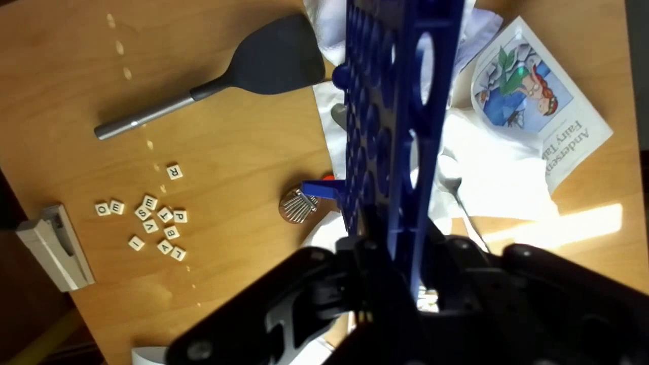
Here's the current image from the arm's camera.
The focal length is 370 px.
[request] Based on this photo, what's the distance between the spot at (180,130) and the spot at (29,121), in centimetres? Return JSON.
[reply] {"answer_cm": 22.7}
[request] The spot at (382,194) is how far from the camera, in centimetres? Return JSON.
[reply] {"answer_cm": 14.1}
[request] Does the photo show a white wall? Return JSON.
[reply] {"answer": false}
